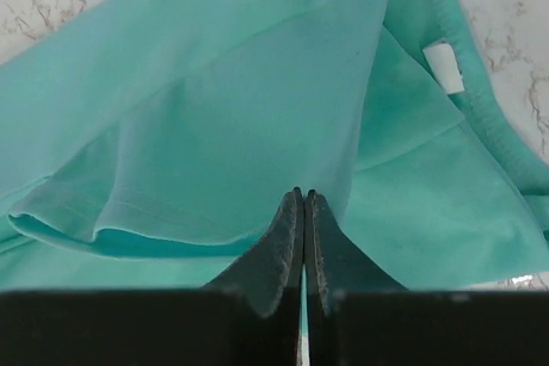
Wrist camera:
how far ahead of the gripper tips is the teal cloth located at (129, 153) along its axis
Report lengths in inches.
3.0 inches
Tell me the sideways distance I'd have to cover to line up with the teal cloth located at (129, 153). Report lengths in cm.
left 9.6 centimetres
